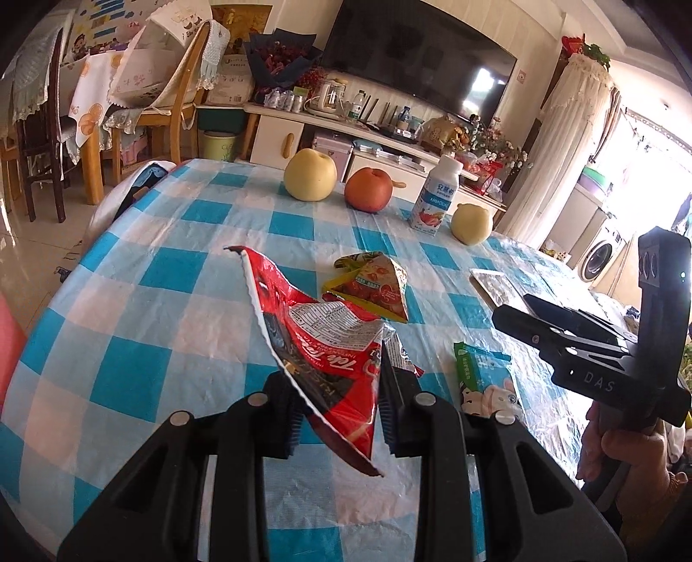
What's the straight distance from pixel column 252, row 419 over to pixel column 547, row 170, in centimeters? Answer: 204.5
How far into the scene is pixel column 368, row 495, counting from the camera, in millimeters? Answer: 124
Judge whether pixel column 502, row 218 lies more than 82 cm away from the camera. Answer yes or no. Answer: yes
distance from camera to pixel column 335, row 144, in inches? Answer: 50.5
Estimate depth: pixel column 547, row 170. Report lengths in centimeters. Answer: 128.6
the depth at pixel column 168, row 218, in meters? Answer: 0.261
